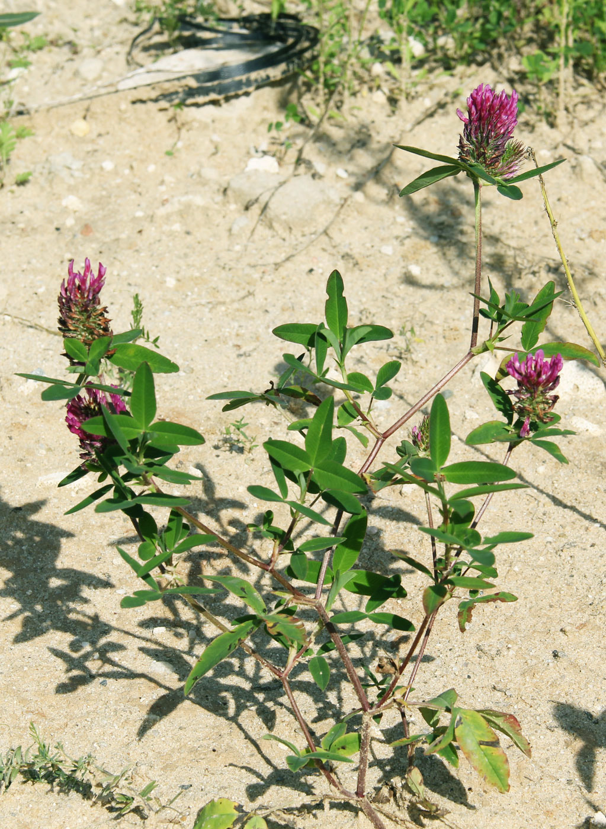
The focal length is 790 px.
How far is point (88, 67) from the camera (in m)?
4.91
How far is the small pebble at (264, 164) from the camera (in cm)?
427.7
